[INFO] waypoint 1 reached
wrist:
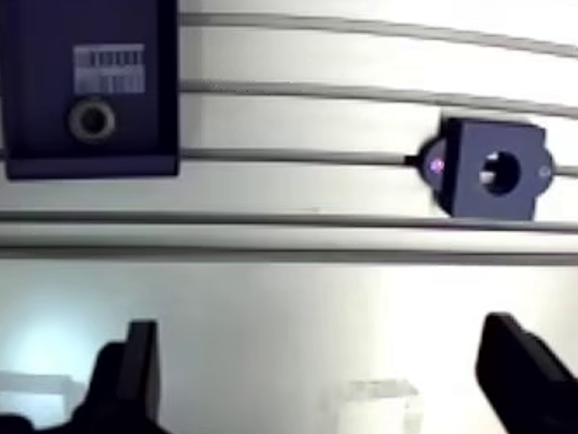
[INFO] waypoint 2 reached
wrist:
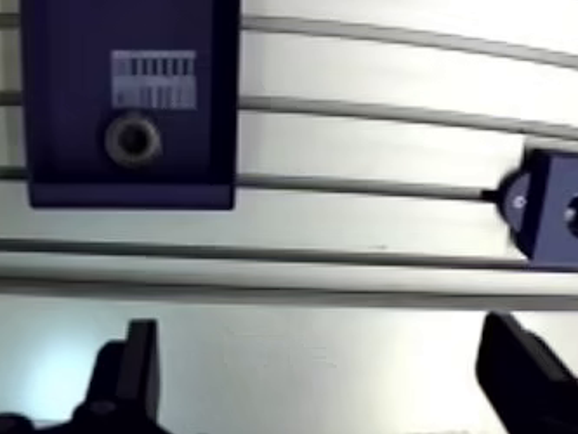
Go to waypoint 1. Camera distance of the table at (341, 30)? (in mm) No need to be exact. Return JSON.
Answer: {"result_mm": 460}
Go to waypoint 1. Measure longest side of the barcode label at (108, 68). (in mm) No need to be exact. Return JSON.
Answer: {"result_mm": 51}
